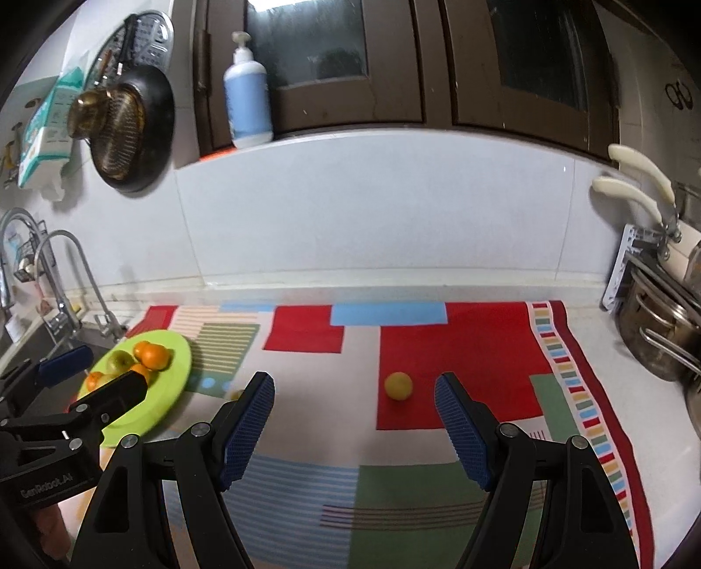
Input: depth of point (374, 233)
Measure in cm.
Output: 35.4 centimeters
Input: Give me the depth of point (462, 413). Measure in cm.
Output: 8.3 centimeters
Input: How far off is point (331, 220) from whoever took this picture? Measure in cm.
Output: 35.0 centimeters
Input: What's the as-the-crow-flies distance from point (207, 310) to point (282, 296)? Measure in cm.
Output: 14.2 centimeters
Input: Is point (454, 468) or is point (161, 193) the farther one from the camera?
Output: point (161, 193)
